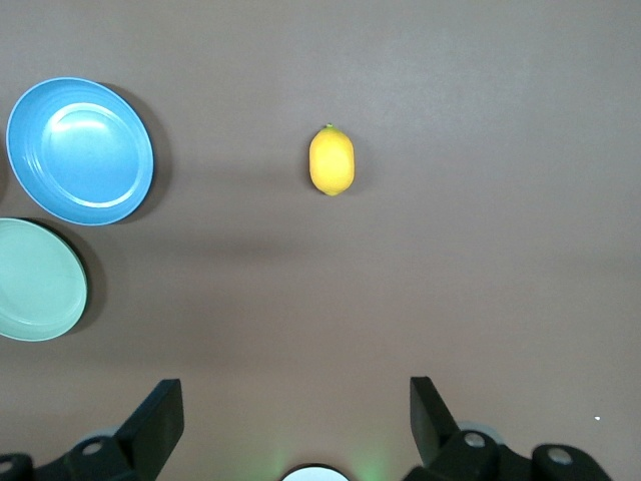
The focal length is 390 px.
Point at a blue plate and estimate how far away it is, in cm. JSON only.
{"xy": [78, 145], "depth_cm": 53.5}
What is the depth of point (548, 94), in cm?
51.2
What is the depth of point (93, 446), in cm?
10.3
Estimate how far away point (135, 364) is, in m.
0.639
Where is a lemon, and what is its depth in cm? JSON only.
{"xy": [331, 149], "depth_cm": 48.1}
